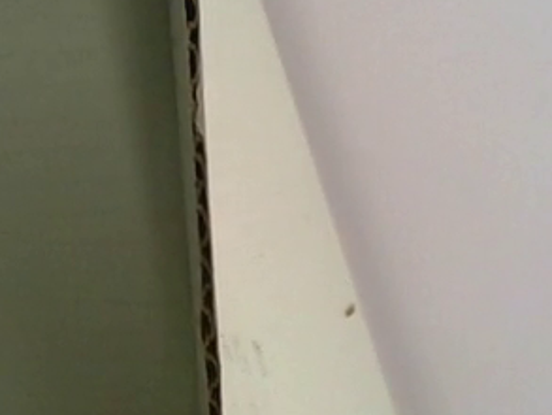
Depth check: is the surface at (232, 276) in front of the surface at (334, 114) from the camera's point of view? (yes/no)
yes
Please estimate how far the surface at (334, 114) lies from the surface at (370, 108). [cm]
Looks like 2.4 cm.
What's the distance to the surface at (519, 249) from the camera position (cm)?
43.8 cm or so.
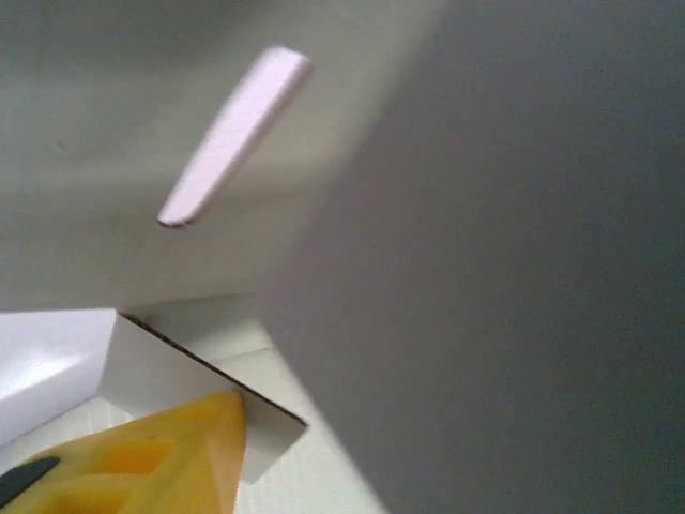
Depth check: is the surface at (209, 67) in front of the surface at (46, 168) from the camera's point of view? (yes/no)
no
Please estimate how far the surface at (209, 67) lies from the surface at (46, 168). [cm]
Looks like 6.0 cm.
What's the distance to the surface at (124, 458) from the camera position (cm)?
8.0 cm or so.
